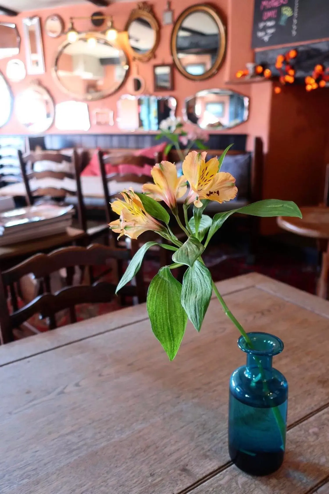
1. Need depth of the blue glass vase from the camera.
about 572 millimetres
2. Please tell me the depth of the large green leaf at (258, 212) as seen from the camera.
about 545 millimetres
3. How far is the surface at (142, 337) away from the blue glass vase at (258, 407)?
about 239 millimetres
4. If I'm looking through this camera, how far away is the green flower stem at (258, 363)?
about 572 millimetres
5. Determine the distance from the green flower stem at (258, 363) to the large green leaf at (258, 212).
about 155 millimetres
